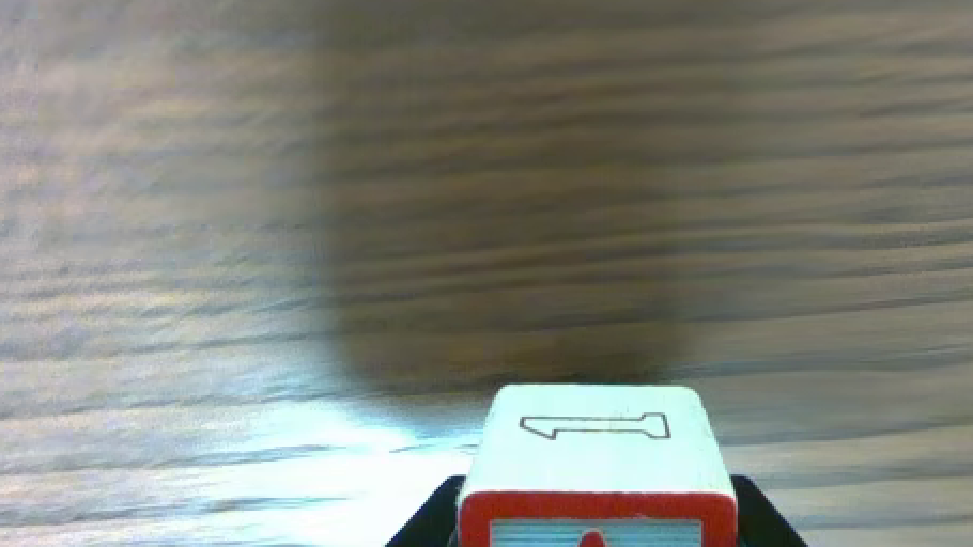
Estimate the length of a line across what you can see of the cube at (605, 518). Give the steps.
Physical span: about 2.9 cm
Opposite edges: (458, 518), (736, 518)
Apparent span = 736 - 458 = 278 px
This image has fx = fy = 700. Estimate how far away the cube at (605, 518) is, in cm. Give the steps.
Distance = focal length * physical span / apparent span = 700 * 2.9 / 278 = 7.3 cm
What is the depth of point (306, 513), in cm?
11.7
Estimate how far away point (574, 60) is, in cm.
10.6
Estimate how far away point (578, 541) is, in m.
0.07
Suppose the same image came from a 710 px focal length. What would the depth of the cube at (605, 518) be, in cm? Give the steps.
Distance = focal length * physical span / apparent span = 710 * 2.9 / 278 = 7.4 cm
